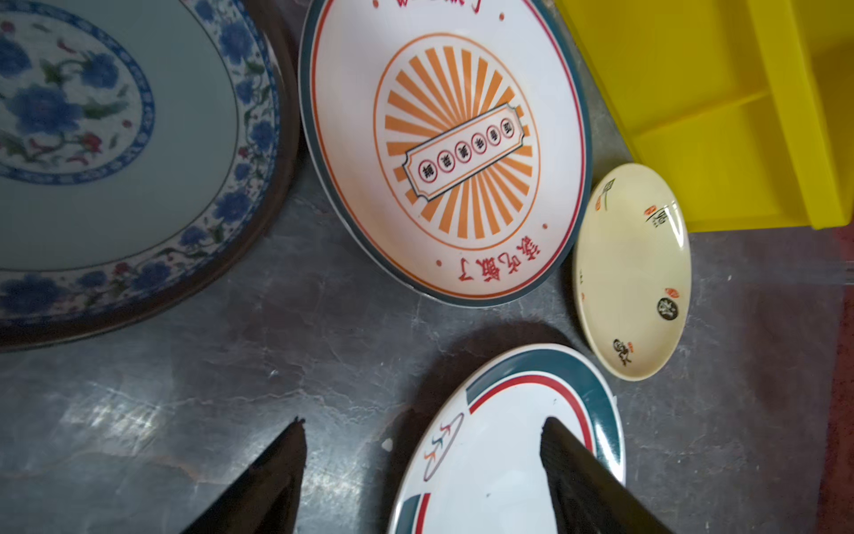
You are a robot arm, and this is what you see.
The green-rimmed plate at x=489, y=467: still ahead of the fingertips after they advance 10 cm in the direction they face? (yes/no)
no

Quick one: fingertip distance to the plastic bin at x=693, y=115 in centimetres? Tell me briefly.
About 26 cm from the plastic bin at x=693, y=115.

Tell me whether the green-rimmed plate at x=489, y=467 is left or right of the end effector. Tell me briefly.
Pretty sure it's right.

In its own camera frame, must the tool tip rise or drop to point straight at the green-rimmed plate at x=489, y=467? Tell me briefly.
Head down to aim at the green-rimmed plate at x=489, y=467.

